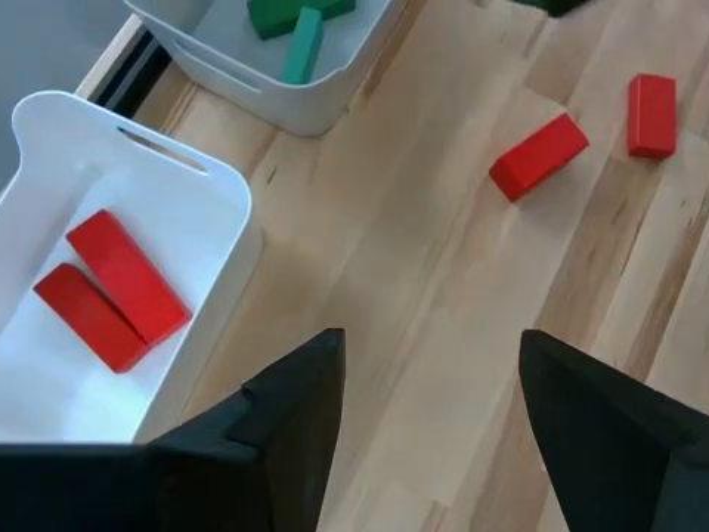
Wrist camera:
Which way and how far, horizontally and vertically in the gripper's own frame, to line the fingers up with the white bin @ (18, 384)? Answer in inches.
left 9.7, then down 4.4
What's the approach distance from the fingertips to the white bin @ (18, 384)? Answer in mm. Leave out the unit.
156
